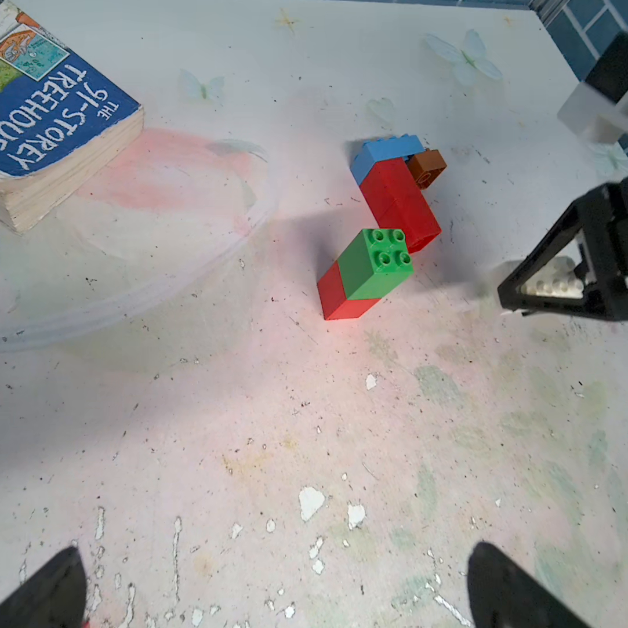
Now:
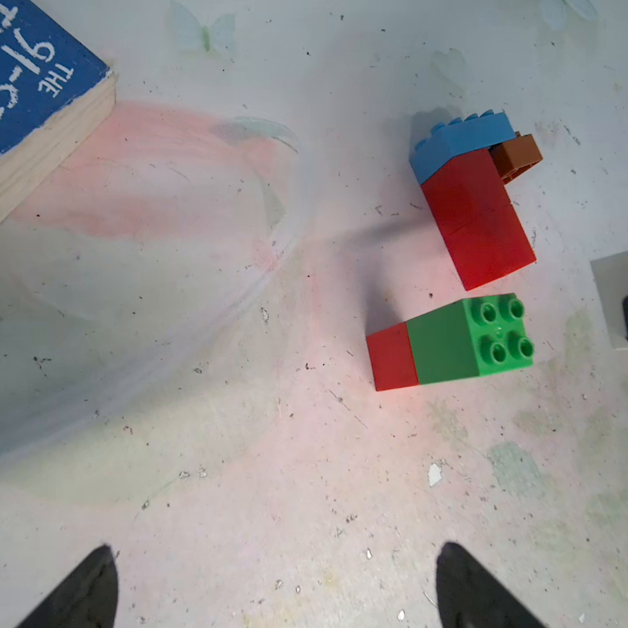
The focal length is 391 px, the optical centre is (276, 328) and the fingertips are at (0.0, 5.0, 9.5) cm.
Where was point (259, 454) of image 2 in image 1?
[237, 353]
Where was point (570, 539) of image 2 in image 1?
[486, 442]
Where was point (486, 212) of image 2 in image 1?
[402, 199]
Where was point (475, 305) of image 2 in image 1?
[370, 232]
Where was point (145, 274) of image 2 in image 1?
[159, 232]
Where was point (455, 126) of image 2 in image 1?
[378, 143]
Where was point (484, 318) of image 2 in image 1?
[376, 239]
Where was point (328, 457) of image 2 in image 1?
[287, 361]
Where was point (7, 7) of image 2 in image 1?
[80, 71]
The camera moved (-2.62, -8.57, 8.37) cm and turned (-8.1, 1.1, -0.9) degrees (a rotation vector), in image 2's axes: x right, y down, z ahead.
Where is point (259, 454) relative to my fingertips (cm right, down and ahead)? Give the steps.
Same point in image 1: (237, 353)
Lens distortion: small
Corrected for the turn = (237, 353) rotated by (8.1, -1.1, 0.9) degrees = (229, 297)
Shift in y = 297 - 454 = -157 px
Pixels from centre = 297 - 328 = -31 px
Depth = (focal length * move down - pixels from centre * move ahead) / shift = (391 * (-8.57) - (-31) * 8.37) / (-157) = (-3350.87 - (-259.47)) / (-157) = -3091.4 / (-157) = 19.7 cm
Right of the camera ~ -0.9 cm
Down from the camera ~ 5.9 cm
From the fingertips = (right, down, depth) - fingertips = (-0.9, 5.9, 19.7) - (0.0, 5.0, 9.5) = (-0.9, 0.9, 10.2) cm
Between the fingers? no
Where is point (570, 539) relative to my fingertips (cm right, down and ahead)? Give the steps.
Same point in image 1: (486, 442)
Lens distortion: small
Corrected for the turn = (486, 442) rotated by (8.1, -1.1, 0.9) degrees = (469, 386)
Shift in y = 386 - 539 = -153 px
Pixels from centre = 386 - 328 = 58 px
Depth = (focal length * move down - pixels from centre * move ahead) / shift = (391 * (-8.57) - 58 * 8.37) / (-153) = (-3350.87 - 485.46) / (-153) = -3836.33 / (-153) = 25.1 cm
Right of the camera ~ 19.0 cm
Down from the camera ~ 12.7 cm
From the fingertips = (right, down, depth) - fingertips = (19.0, 12.7, 25.1) - (0.0, 5.0, 9.5) = (19.0, 7.7, 15.6) cm
Between the fingers? no
